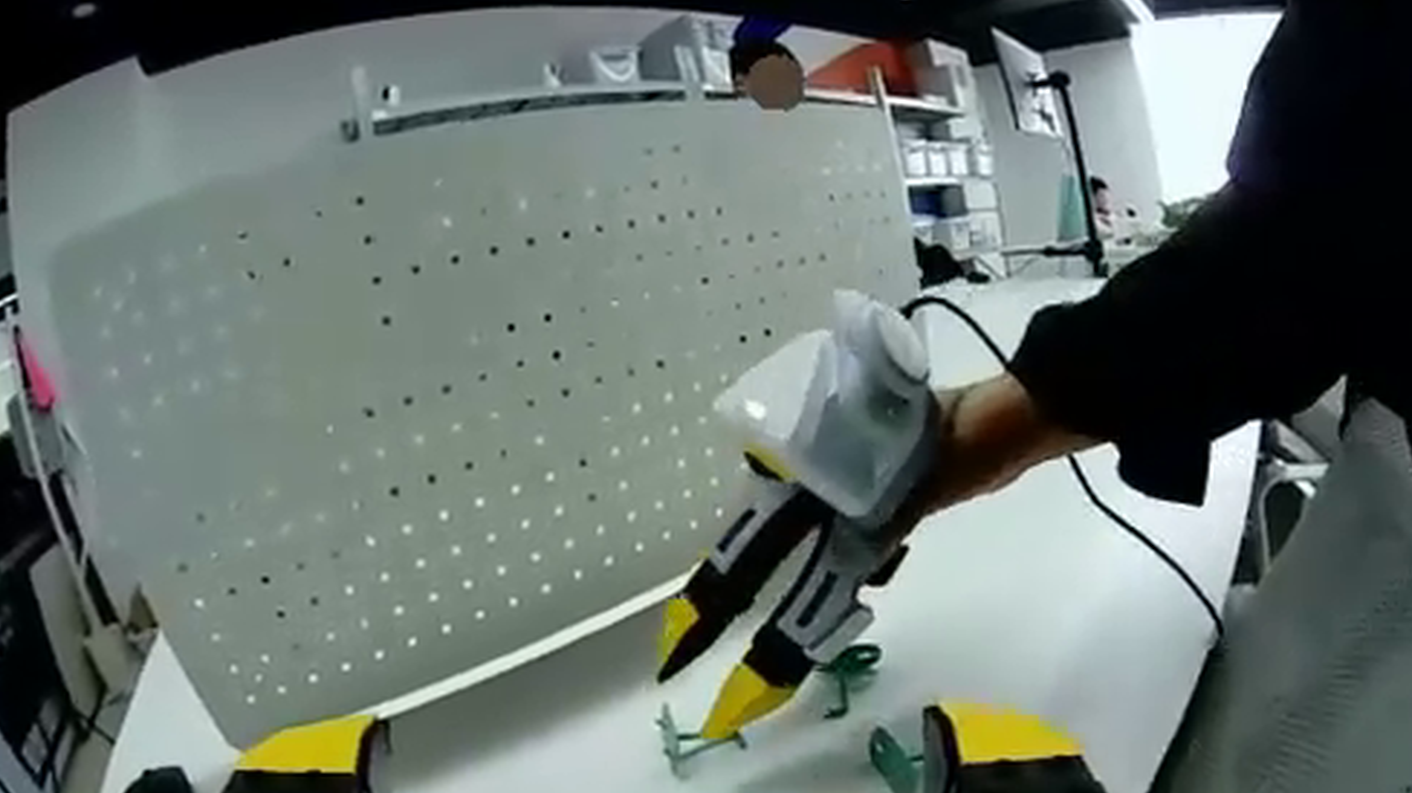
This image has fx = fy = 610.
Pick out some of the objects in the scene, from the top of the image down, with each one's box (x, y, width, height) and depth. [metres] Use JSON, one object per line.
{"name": "white monitor", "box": [992, 29, 70, 110], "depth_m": 1.613}
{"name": "white pegboard", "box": [52, 101, 862, 643], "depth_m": 0.351}
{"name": "green metal hook", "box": [819, 643, 63, 78], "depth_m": 0.336}
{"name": "green metal hook", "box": [657, 703, 90, 76], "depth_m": 0.305}

